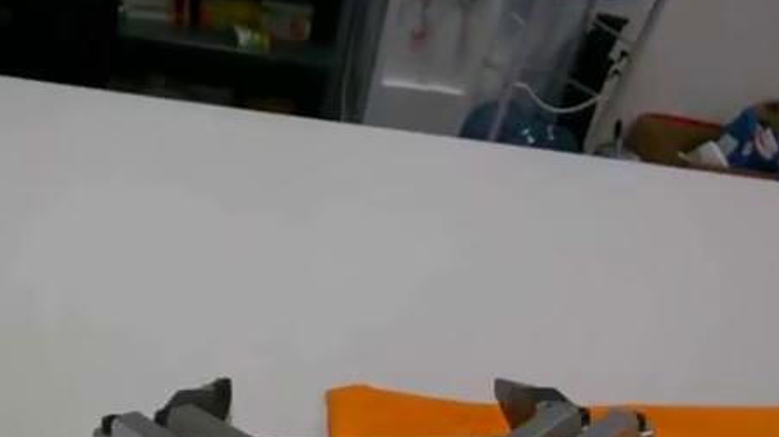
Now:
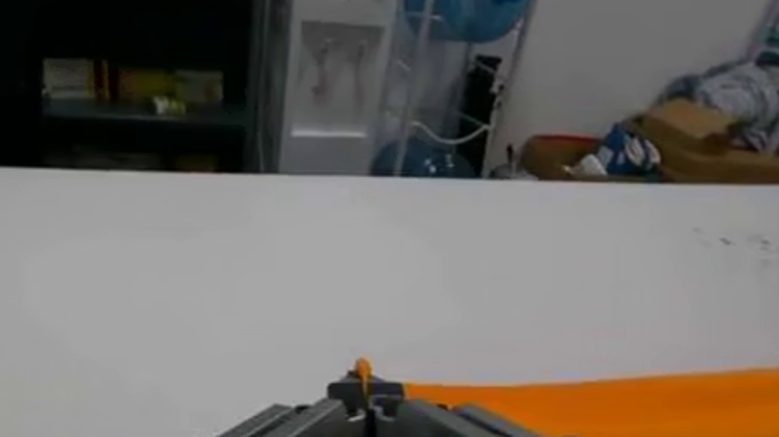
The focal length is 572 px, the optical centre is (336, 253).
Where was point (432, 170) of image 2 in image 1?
[530, 141]
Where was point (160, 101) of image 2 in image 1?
[242, 32]
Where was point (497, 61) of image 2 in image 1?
[623, 22]
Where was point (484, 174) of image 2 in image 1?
[587, 150]
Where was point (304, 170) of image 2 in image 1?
[389, 124]
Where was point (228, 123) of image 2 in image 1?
[312, 63]
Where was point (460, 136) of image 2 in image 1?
[567, 105]
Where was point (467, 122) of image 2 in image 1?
[576, 89]
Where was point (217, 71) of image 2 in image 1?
[307, 5]
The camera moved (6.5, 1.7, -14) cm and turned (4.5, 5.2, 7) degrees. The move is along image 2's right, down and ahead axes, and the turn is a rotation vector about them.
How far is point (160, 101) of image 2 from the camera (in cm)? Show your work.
Match in image 1: (242, 32)
Lens distortion: small
With the camera's turn undone = (242, 32) rotated by (-4.5, -5.2, -7) degrees = (167, 94)
Disparity in x = 167 - 160 = 7 px, too small to triangulate
Depth: about 166.7 cm
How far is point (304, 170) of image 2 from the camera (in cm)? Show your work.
Match in image 1: (389, 124)
Lens distortion: small
With the camera's turn undone = (389, 124) rotated by (-4.5, -5.2, -7) degrees = (324, 168)
Disparity in x = 324 - 304 = 20 px
Pixels from centre = 324 - 336 = -12 px
Depth = (focal length * move right - pixels from centre * move ahead) / disparity = (572 * 6.5 - (-12) * (-14)) / 20 = (3718 - 168) / 20 = 3550 / 20 = 177.5 cm
